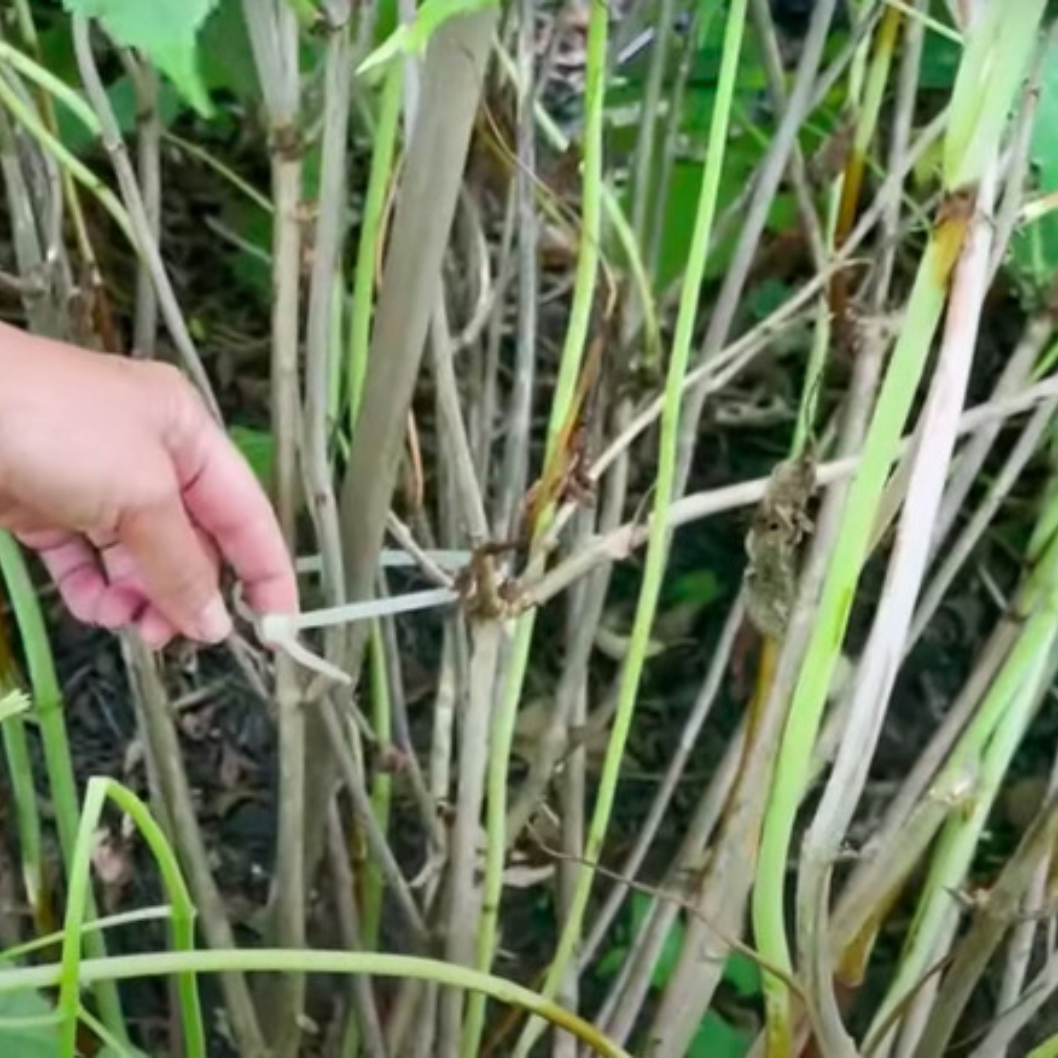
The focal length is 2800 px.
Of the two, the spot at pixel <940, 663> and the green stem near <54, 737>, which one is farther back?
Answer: The spot at pixel <940, 663>
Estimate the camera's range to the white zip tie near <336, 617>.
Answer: 97.9 cm
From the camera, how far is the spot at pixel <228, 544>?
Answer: 98.7 cm
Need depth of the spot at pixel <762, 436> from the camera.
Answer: 135.5 cm
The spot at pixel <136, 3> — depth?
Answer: 75.6 cm
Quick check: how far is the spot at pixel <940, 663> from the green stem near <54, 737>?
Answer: 46.3 cm
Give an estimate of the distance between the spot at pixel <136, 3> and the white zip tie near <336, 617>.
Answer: 29.1 cm
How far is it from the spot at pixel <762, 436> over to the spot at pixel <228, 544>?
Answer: 45.8 cm
